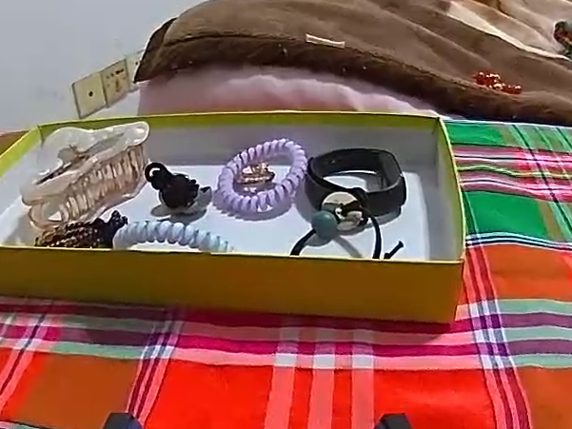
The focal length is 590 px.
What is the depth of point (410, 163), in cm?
34.9
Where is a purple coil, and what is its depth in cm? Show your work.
Pixel: (259, 204)
Opposite edges: (214, 194), (306, 167)
Size in pixels = sqrt((306 - 214)**2 + (194 - 167)**2) = 96 px
Actual size ~ 5.4 cm
Depth = focal length * actual size / size in pixels = 590 * 5.4 / 96 = 33.2 cm
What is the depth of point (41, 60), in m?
1.132
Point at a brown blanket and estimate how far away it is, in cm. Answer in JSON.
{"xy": [482, 7], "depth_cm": 72.1}
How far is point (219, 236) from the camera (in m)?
0.281
